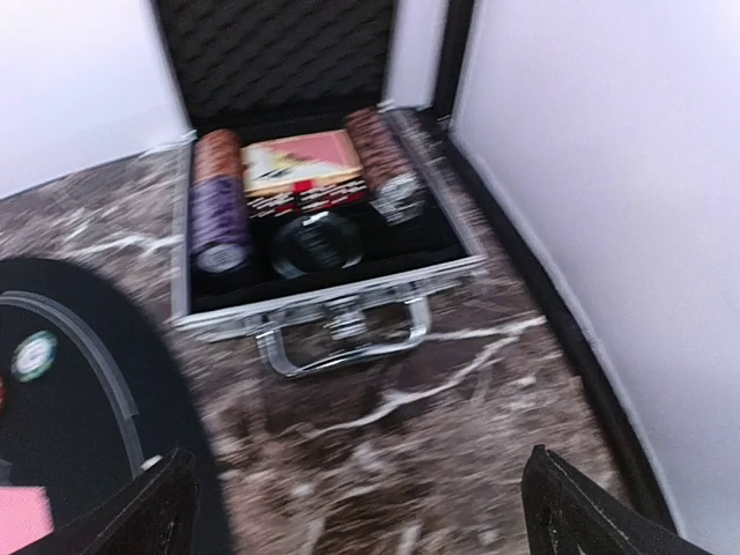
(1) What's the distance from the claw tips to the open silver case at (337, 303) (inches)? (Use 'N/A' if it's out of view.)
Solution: Approx. 6.0 in.
